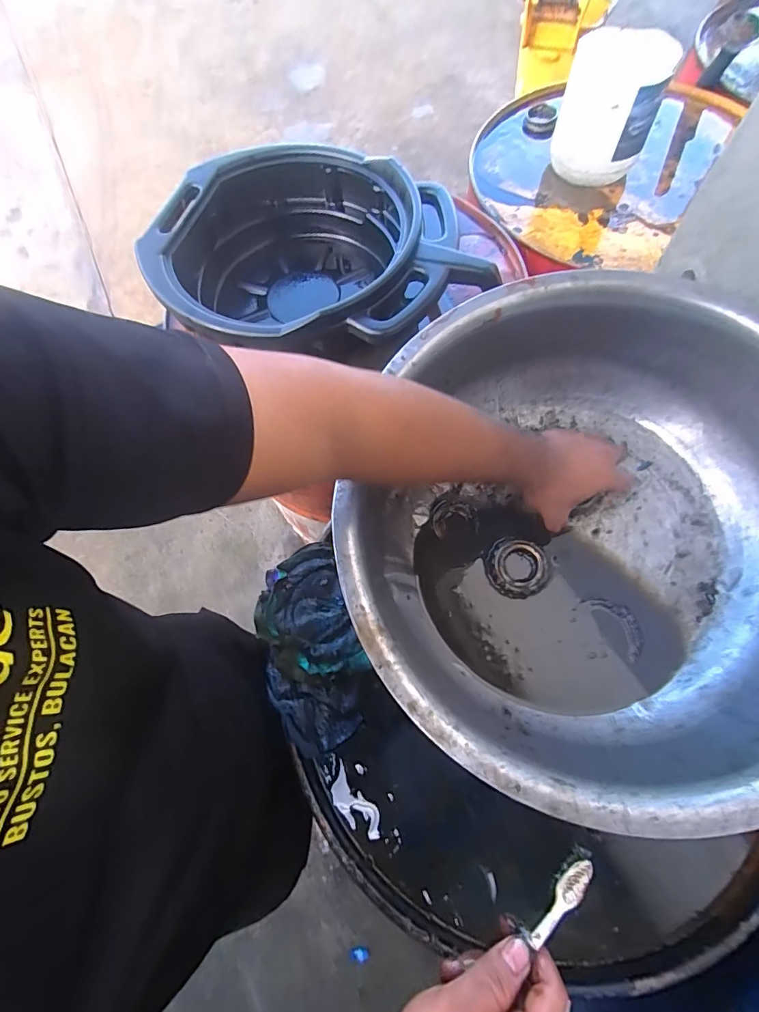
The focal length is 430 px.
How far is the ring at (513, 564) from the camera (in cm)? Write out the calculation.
Endpoints: (484, 568), (551, 568)
Real size ≈ 8.0 cm
Size in the image = 551 − 484 = 67 px
Depth = focal length × real size / size in the image = 430 × 8.0 / 67 = 51.3 cm
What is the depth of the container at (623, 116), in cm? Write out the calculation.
Endpoints: (636, 28), (583, 186)
Real size ≈ 30.0 cm
Size in the image = √((636 − 583)² + (186 − 28)²) = 167 px
Depth = focal length × real size / size in the image = 430 × 30.0 / 167 = 77.2 cm
